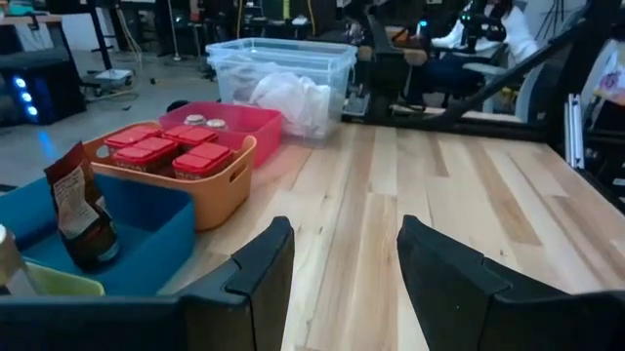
What depth would a depth sensor at the camera report for the dark-tan packet? I need it in cm.
Approx. 30.3 centimeters
For this image, determine the depth of the orange tray. I need it in cm.
Approx. 37.8 centimeters
Across, is the dark-tan packet bigger than 9 centimeters?
Nope
